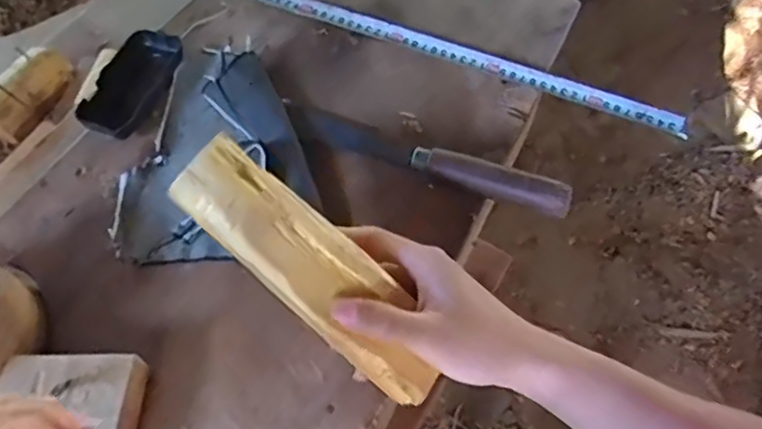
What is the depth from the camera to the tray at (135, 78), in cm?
54.4
